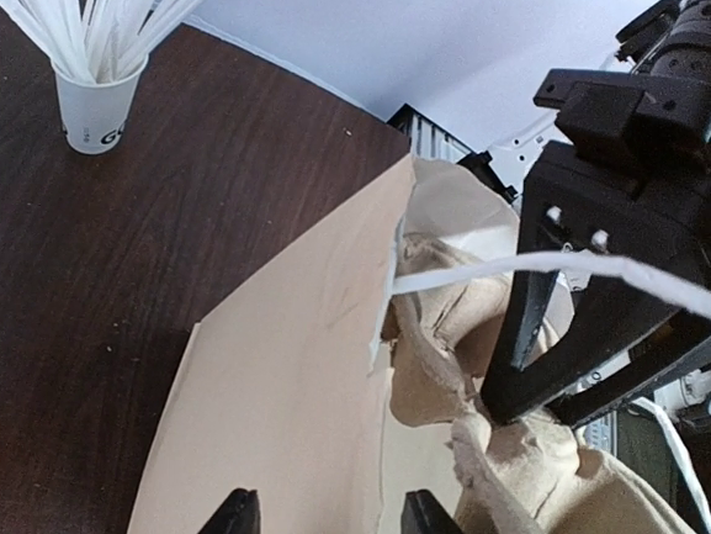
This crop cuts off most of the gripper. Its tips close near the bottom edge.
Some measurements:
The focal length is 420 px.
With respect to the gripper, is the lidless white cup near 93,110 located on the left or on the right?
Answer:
Left.
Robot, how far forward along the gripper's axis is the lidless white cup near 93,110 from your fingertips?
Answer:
27.6 cm.
